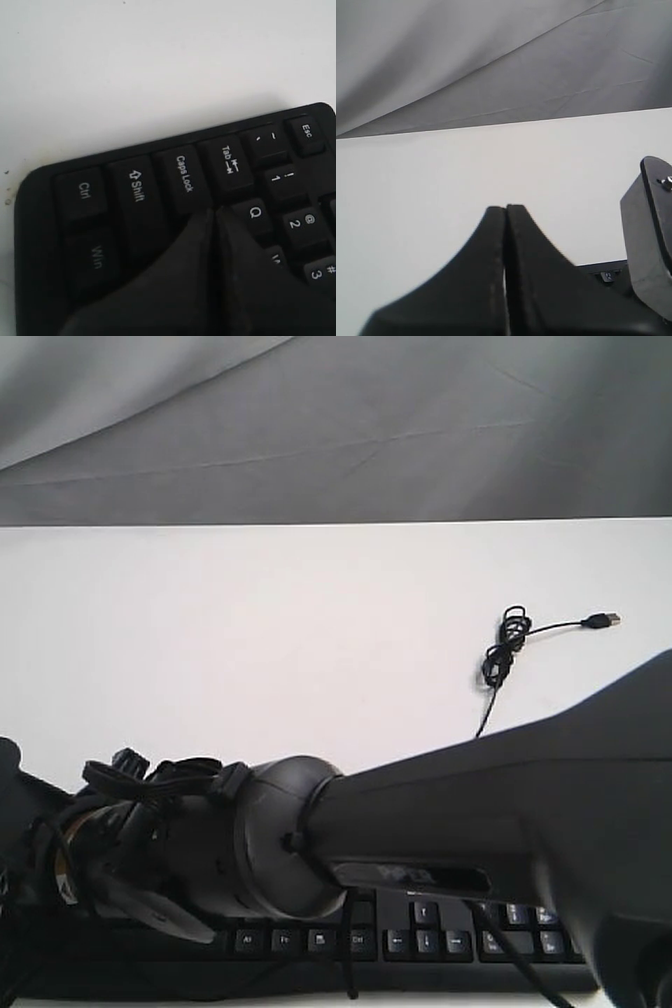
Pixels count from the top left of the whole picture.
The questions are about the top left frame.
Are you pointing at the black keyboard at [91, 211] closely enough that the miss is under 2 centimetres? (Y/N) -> N
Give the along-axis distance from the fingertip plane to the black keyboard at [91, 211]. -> 10 millimetres along the approach axis.
